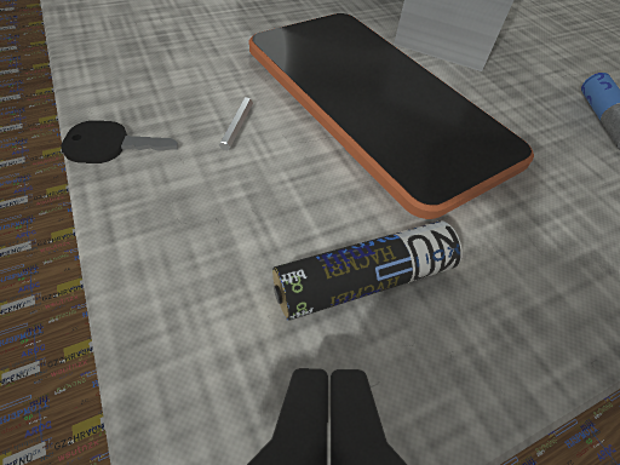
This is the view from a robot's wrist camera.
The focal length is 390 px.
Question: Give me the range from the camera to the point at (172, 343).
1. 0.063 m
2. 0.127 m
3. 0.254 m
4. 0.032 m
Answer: 2. 0.127 m

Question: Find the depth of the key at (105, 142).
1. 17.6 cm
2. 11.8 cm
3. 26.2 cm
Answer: 1. 17.6 cm

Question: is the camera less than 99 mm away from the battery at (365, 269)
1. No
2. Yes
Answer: 1. No

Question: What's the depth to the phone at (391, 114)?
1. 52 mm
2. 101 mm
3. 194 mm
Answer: 3. 194 mm

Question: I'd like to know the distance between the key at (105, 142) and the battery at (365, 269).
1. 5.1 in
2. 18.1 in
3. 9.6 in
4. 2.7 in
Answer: 1. 5.1 in

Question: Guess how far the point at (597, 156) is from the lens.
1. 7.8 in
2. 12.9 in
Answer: 1. 7.8 in

